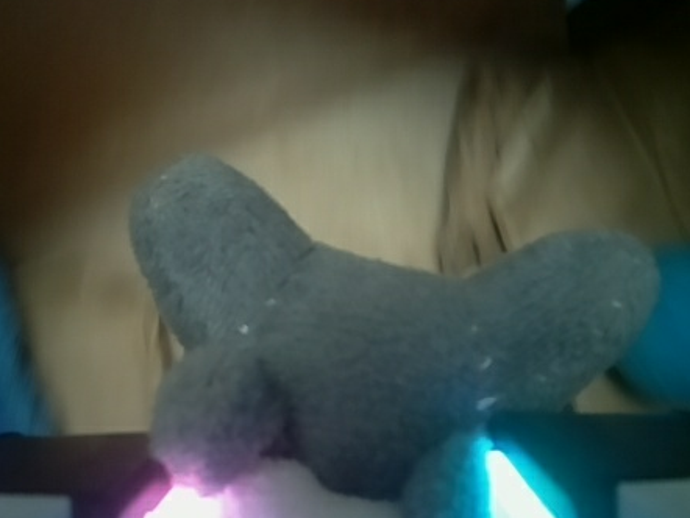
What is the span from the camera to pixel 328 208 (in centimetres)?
15.0

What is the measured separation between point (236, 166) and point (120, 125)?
33 millimetres

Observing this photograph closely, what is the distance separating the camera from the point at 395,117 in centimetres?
15.1

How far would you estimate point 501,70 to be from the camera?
0.474ft

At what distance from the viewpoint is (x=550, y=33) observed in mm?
146

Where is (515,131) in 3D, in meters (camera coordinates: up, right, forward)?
(0.031, 0.042, 0.129)

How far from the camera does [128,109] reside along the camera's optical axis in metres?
0.134

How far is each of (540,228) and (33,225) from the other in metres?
0.143

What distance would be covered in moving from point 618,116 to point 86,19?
0.459 feet

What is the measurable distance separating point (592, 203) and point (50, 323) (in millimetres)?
157

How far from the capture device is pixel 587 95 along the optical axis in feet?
0.485

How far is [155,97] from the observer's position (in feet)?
0.440

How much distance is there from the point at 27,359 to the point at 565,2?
181 mm

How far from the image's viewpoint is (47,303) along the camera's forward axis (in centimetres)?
14.1

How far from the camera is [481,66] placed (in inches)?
5.85

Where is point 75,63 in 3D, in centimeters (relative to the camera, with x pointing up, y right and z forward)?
(4.6, -6.3, 11.8)

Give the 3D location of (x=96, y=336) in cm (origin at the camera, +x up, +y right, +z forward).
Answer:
(-2.2, -7.0, 14.1)

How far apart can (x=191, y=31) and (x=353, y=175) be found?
5.7 centimetres
